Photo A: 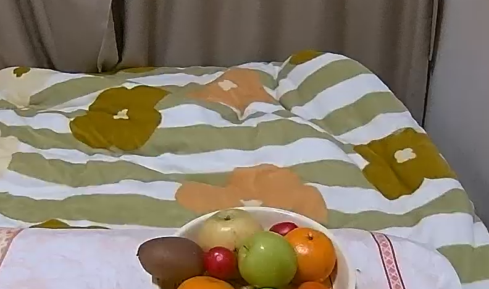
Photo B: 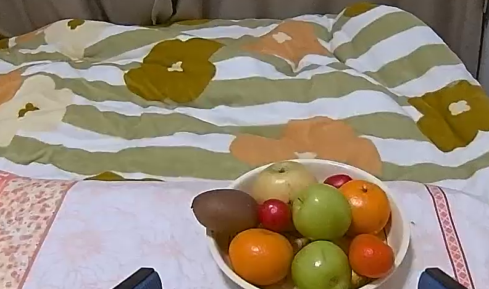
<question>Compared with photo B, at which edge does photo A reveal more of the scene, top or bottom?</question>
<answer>top</answer>
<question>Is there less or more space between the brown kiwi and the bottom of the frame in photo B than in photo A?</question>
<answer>more</answer>
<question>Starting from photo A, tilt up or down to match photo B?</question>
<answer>down</answer>
